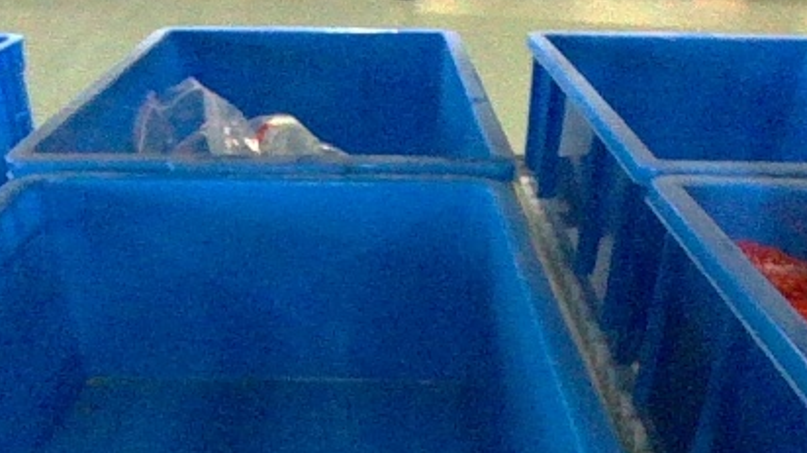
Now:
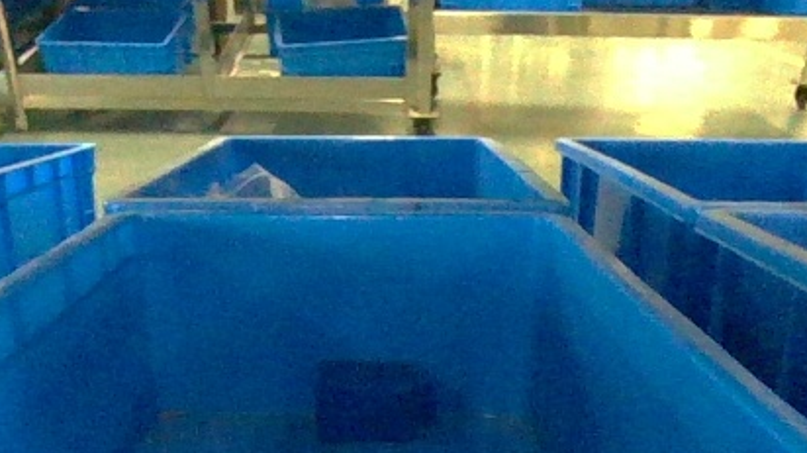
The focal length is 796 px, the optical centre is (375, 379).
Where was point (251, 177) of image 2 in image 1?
[187, 90]
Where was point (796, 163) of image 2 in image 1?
[786, 67]
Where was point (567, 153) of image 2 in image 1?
[537, 57]
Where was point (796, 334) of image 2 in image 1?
[729, 351]
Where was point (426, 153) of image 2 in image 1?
[384, 54]
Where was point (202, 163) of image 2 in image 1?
[138, 68]
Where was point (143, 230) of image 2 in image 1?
[49, 196]
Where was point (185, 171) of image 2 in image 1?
[117, 82]
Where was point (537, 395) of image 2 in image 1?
[471, 374]
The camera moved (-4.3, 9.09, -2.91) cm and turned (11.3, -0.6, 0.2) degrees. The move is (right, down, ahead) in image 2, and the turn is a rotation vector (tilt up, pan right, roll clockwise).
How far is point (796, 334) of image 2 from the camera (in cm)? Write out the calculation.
Same point in image 1: (729, 351)
Lens distortion: small
With the camera's turn undone = (729, 351) rotated by (-11.3, 0.6, -0.2) degrees = (744, 508)
Parallax in y = 508 - 334 = 174 px
Pixels from centre = 508 - 379 = 129 px
Depth = (focal length · move down - pixels from centre · move ahead) / parallax = (796 · 9.09 - 129 · (-2.91)) / 174 = (7235.64 - (-375.39)) / 174 = 7611.03 / 174 = 43.7 cm
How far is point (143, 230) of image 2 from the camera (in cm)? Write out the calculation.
Same point in image 1: (49, 196)
Lens distortion: small
With the camera's turn undone = (49, 196) rotated by (-11.3, 0.6, -0.2) degrees = (66, 358)
Parallax in y = 358 - 230 = 128 px
Pixels from centre = 358 - 379 = -21 px
Depth = (focal length · move down - pixels from centre · move ahead) / parallax = (796 · 9.09 - (-21) · (-2.91)) / 128 = (7235.64 - 61.11) / 128 = 7174.53 / 128 = 56.1 cm
